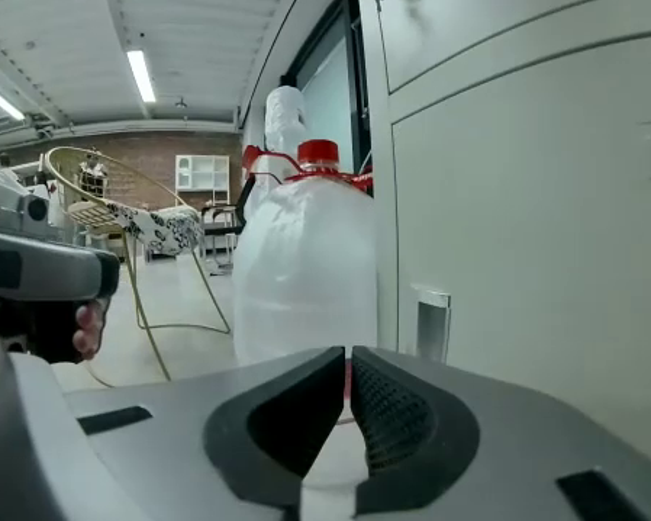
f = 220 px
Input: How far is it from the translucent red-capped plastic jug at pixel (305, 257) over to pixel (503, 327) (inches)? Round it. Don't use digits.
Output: Seven inches
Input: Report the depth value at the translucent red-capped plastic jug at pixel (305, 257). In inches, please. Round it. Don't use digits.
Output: Nine inches
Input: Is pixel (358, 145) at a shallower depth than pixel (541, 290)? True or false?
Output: False
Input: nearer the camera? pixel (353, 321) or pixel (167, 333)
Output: Pixel (353, 321)
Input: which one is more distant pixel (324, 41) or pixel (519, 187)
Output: Pixel (324, 41)
